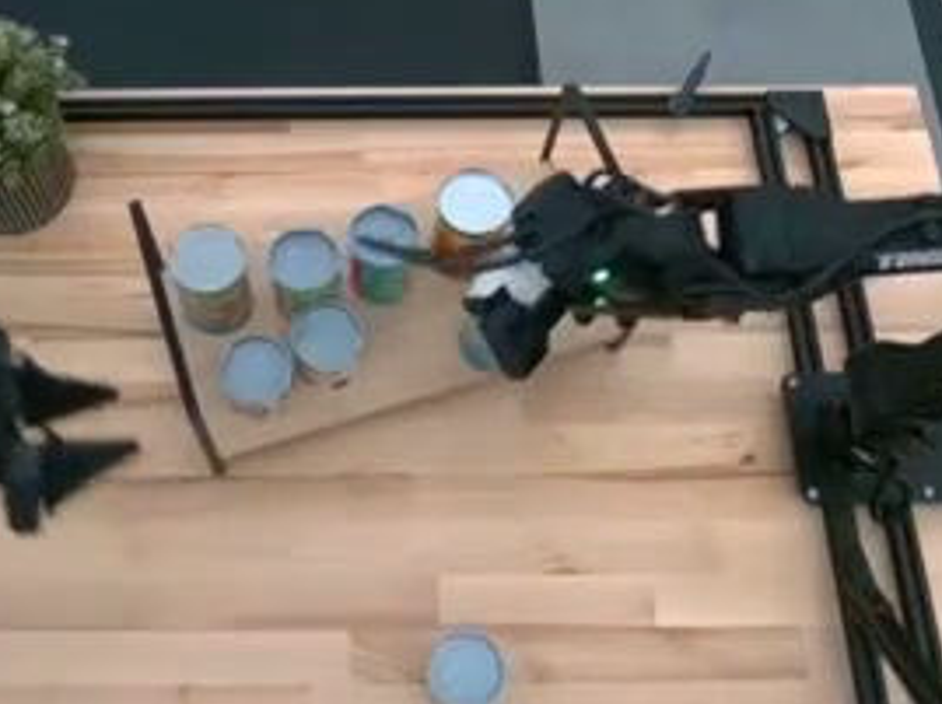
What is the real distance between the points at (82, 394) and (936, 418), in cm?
67.7
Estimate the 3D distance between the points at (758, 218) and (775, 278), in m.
0.039
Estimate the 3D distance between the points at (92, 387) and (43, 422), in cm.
4.7
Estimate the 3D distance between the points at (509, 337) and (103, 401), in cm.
31.3
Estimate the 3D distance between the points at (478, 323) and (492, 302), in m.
0.020
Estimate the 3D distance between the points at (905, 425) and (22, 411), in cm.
70.3
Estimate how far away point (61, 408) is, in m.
0.851
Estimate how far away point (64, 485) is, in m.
0.766
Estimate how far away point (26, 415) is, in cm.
85.0
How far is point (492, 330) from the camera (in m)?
0.799
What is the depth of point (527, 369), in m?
0.809
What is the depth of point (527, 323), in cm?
80.7
